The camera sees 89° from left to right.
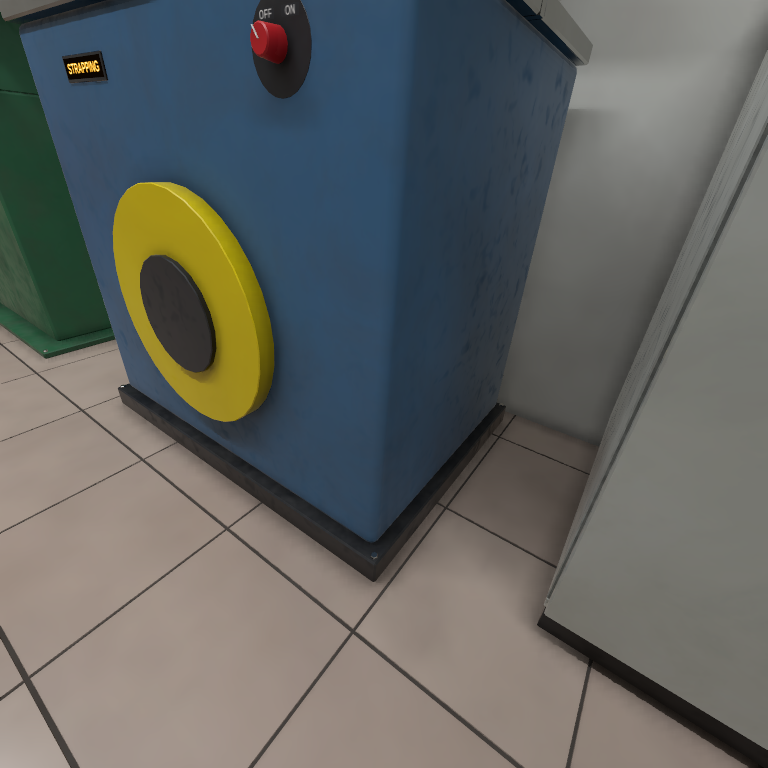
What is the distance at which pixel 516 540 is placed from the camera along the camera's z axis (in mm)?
736

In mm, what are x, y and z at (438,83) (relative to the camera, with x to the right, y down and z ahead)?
(52, -286, 370)

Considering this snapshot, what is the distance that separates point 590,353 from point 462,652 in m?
0.697

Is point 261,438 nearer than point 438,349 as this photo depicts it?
No

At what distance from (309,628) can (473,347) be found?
1.742ft

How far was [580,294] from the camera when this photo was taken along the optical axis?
889 millimetres

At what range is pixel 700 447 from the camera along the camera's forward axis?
334 mm

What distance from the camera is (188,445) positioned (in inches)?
34.78

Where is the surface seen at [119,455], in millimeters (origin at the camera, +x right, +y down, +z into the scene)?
(-592, 160, 870)

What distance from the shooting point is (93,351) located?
1.284 metres

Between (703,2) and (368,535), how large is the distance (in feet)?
3.320

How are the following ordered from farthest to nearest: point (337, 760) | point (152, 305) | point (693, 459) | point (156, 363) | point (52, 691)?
point (156, 363), point (152, 305), point (52, 691), point (337, 760), point (693, 459)

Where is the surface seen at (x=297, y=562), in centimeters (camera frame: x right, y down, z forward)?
(-14.9, 30.7, 67.0)

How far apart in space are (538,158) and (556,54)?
0.136 metres

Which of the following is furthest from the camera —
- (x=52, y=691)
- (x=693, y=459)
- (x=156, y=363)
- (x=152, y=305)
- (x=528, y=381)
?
(x=528, y=381)

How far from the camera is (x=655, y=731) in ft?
1.628

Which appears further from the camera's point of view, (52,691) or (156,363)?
(156,363)

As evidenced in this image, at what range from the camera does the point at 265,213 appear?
48.7 cm

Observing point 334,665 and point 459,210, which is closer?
point 459,210

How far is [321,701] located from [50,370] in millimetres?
1218

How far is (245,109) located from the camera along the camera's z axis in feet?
1.451

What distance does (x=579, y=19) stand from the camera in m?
0.714

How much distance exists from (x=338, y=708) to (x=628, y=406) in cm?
51.8
